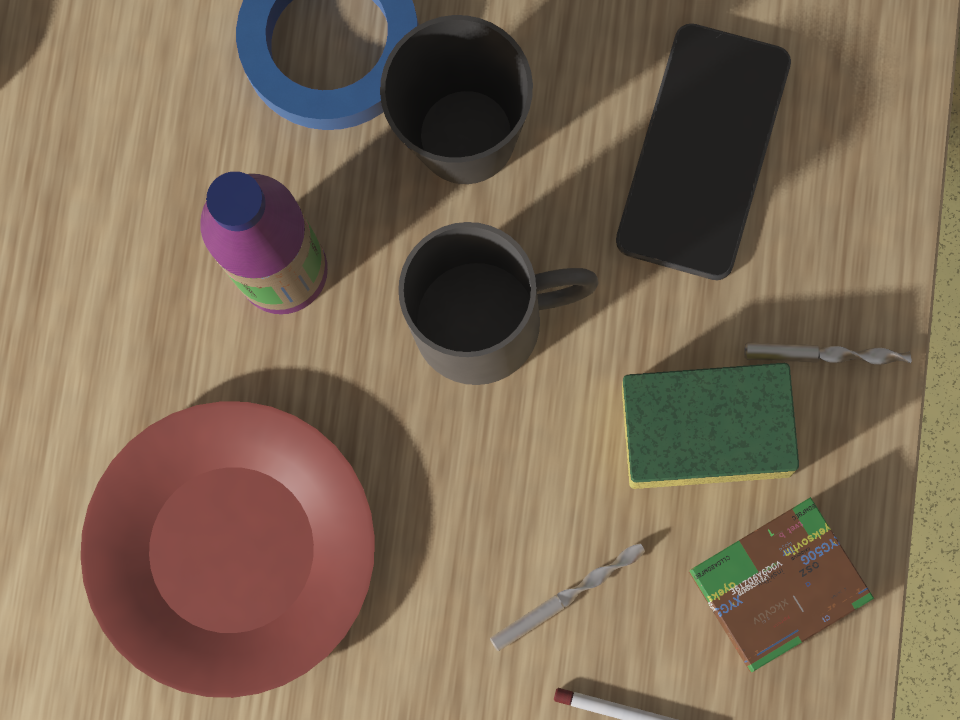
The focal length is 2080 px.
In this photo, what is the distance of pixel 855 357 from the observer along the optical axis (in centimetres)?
125.4

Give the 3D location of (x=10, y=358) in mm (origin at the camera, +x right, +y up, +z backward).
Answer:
(-290, 1, -1288)

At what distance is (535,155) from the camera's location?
4.243ft

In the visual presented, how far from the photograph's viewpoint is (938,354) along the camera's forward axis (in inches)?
73.66

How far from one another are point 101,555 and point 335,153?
28.6 centimetres

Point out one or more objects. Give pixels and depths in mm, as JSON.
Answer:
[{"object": "phone", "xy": [703, 151], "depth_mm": 1280}]

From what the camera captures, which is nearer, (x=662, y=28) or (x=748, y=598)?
(x=748, y=598)

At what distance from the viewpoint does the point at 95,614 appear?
1.240 meters

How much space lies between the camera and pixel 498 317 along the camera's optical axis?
4.177ft

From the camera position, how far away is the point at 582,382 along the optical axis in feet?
4.160

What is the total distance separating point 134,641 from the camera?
123.9 cm

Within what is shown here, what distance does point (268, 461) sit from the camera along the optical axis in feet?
4.140

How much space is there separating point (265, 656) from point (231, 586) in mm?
48

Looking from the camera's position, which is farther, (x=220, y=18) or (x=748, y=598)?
(x=220, y=18)

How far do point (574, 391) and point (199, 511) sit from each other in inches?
9.40

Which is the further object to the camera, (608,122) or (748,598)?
(608,122)

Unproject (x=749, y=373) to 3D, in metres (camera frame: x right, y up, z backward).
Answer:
(0.158, -0.008, -1.223)

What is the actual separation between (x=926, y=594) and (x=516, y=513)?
2.288 feet
